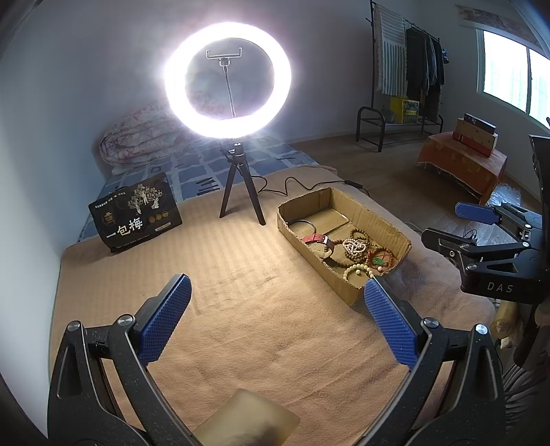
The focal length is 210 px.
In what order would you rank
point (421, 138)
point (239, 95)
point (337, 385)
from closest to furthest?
point (337, 385)
point (239, 95)
point (421, 138)

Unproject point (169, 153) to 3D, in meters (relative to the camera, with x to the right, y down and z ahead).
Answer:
(-0.598, -0.358, 1.052)

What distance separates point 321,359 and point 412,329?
0.863ft

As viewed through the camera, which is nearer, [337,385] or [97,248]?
[337,385]

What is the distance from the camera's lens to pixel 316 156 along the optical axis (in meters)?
1.668

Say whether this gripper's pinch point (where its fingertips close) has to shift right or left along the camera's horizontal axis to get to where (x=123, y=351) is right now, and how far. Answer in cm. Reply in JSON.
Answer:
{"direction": "left", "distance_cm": 5.2}

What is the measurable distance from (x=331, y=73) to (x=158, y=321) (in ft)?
7.236

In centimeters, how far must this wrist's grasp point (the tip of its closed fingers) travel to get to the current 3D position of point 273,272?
28.4

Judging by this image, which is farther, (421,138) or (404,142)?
(421,138)

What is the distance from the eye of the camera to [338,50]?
1.509 m

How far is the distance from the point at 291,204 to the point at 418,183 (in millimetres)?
1285

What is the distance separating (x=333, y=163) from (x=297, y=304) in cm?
139.8

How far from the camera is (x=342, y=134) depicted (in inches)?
82.83

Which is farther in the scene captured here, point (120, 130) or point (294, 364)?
point (120, 130)

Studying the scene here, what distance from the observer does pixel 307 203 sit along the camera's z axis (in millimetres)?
513

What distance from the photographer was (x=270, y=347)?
286mm

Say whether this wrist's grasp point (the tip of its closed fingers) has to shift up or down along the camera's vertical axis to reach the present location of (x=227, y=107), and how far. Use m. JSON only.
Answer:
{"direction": "up", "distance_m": 0.266}

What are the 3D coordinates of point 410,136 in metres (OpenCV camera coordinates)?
(1.700, -1.016, 2.133)

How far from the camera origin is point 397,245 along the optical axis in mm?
385

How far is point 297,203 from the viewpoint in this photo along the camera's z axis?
0.495 metres

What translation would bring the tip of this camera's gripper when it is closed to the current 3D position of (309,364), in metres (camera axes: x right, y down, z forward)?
(0.052, 0.186, 0.128)

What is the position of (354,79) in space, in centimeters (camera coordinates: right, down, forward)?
(82.9, -143.7, 176.3)

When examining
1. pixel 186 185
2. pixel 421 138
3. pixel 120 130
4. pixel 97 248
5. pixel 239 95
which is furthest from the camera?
pixel 421 138

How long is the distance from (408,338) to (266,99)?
18.30 inches

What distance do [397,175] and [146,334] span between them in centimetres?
164.5

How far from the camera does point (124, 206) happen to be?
438mm

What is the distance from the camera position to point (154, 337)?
0.068m
